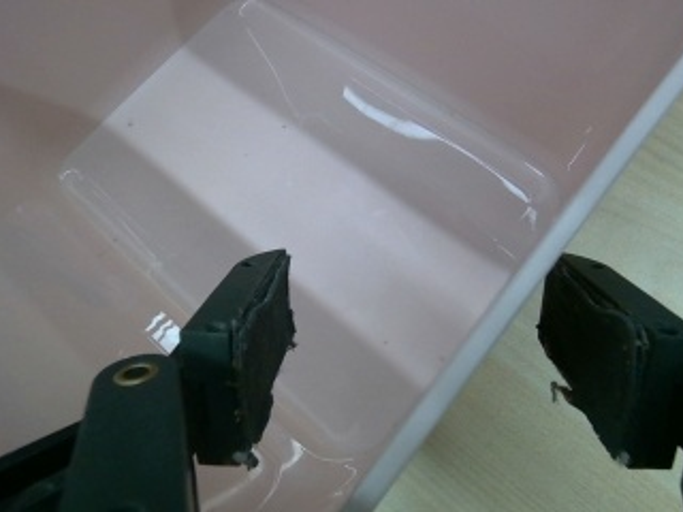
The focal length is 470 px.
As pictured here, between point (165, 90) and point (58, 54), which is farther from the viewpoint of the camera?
point (165, 90)

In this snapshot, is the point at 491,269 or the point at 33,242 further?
the point at 33,242

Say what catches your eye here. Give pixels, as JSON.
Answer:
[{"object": "box wall", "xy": [498, 308]}]

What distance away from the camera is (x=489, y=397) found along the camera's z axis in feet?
0.55

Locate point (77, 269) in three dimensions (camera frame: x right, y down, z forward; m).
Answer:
(-0.120, 0.006, 0.220)

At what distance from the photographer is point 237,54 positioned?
0.24 m

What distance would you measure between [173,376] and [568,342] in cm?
6.8

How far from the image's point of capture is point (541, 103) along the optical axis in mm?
202

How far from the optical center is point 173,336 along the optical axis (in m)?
0.20

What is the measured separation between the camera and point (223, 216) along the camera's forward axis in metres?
0.21

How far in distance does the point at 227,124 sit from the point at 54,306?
11.4 cm

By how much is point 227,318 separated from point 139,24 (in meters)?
0.21

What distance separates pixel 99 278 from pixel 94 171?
5.6 cm

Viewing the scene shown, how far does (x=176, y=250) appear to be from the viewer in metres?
0.21

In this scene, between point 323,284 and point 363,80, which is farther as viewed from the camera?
point 363,80

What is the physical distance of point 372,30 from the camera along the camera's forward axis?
0.23 metres

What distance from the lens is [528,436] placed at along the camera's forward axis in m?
0.16

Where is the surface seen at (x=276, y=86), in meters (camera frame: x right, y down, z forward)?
(-0.032, -0.083, 0.230)
